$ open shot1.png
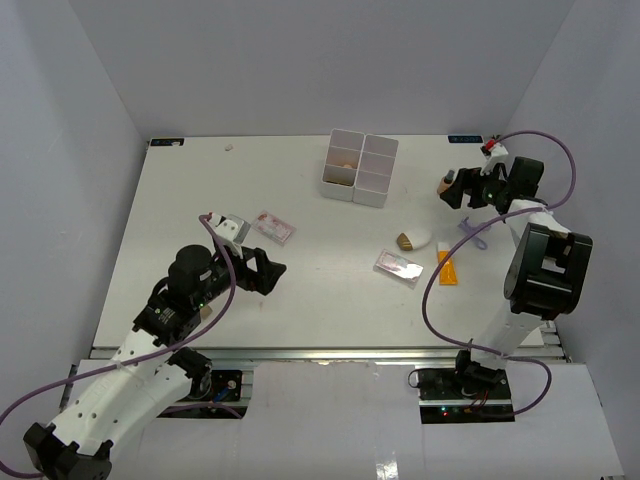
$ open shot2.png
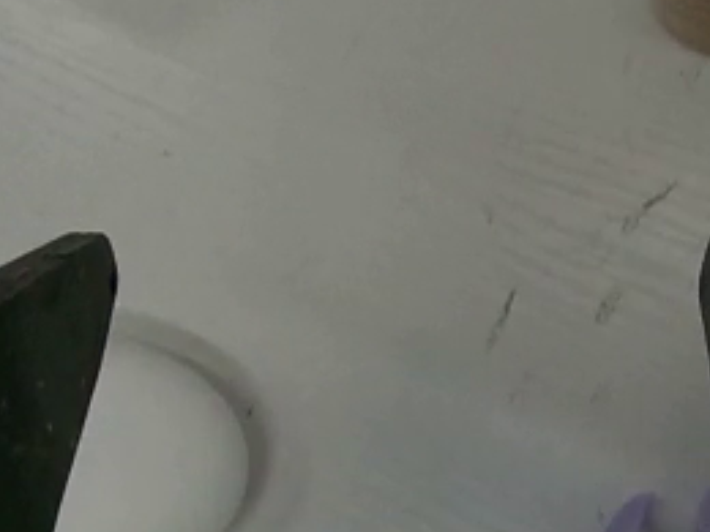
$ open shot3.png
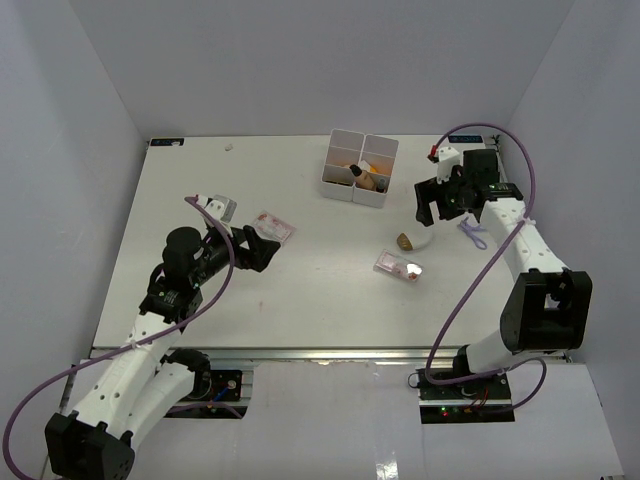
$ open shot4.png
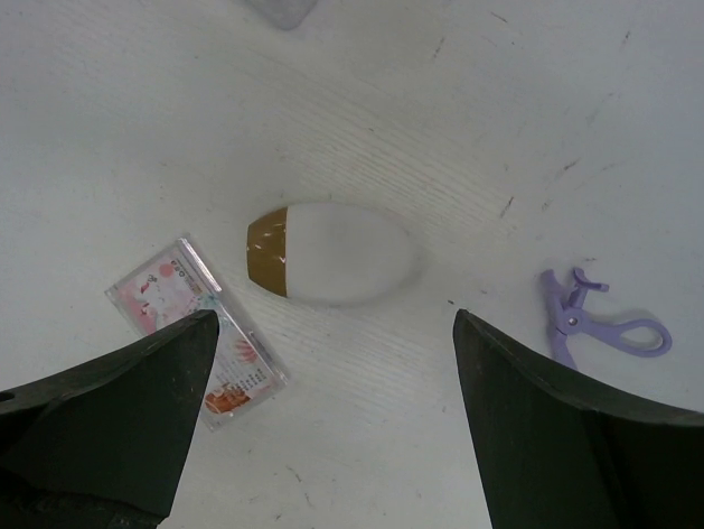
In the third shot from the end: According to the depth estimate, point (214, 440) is 25cm from the camera.
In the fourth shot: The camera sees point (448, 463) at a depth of 30cm.
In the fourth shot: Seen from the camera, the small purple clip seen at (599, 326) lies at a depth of 27cm.
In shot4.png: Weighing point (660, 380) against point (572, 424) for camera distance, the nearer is point (572, 424).
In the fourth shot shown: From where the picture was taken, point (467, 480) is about 30cm away.
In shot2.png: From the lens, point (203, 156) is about 28cm away.
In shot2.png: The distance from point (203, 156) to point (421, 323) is 7cm.
